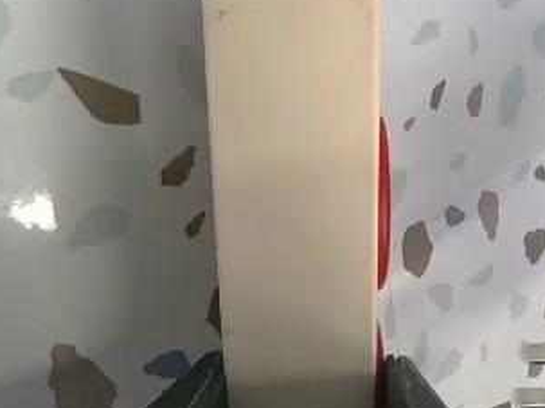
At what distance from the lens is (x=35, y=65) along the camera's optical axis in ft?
0.431

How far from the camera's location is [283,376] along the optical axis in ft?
0.416

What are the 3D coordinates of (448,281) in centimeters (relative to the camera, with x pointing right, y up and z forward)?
(6.0, -2.6, 23.1)

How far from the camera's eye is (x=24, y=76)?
0.131 metres

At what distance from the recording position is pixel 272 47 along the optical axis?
0.365ft

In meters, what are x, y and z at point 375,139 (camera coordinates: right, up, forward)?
(0.017, 0.010, 0.115)

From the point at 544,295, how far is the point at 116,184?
0.201 metres

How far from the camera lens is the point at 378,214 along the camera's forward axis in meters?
0.129

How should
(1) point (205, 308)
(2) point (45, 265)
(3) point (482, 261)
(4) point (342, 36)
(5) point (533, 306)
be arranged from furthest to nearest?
(5) point (533, 306) > (3) point (482, 261) > (1) point (205, 308) > (2) point (45, 265) > (4) point (342, 36)

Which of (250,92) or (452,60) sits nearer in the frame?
(250,92)

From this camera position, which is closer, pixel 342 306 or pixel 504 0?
pixel 342 306

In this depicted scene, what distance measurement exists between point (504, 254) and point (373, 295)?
14.6 cm

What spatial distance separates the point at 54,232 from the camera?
13.9cm

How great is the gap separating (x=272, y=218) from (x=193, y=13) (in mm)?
55

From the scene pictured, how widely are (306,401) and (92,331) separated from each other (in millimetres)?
48

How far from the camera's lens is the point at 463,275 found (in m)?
0.237

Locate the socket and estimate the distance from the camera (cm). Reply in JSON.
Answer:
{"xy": [294, 175], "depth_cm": 11.6}

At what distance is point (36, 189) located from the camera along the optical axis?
5.32 inches
